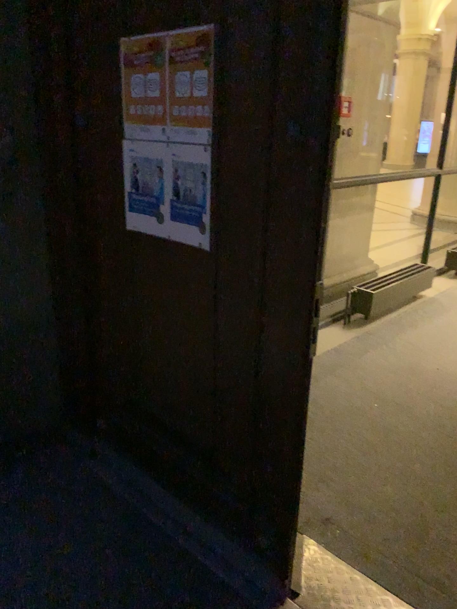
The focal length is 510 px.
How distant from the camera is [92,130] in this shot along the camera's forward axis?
1854 mm

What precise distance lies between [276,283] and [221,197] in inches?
11.8

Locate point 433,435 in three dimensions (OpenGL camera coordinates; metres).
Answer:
(1.09, -0.73, -2.67)

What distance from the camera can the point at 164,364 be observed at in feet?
6.07

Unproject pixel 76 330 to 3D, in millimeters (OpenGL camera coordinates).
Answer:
(-666, -145, -2227)

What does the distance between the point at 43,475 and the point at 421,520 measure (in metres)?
1.62

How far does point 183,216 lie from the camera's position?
1603mm

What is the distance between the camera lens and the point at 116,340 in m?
2.04

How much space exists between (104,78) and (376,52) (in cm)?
334

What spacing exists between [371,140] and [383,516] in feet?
11.5

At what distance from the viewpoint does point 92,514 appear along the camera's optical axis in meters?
2.00

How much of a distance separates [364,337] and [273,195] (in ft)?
9.26

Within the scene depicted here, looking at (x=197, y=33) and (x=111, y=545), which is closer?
(x=197, y=33)

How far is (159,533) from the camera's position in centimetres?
192

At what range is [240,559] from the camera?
175 cm

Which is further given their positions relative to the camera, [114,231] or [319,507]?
[319,507]

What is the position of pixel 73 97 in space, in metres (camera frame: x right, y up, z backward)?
(-0.57, 0.75, -1.89)

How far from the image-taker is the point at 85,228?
2029 mm

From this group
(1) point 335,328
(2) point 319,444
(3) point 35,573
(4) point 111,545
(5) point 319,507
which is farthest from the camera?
(1) point 335,328

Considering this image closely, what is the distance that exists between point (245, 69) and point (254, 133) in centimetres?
16

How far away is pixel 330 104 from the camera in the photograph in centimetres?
115

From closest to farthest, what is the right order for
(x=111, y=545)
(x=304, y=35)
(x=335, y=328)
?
(x=304, y=35)
(x=111, y=545)
(x=335, y=328)

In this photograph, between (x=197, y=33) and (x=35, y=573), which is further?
(x=35, y=573)
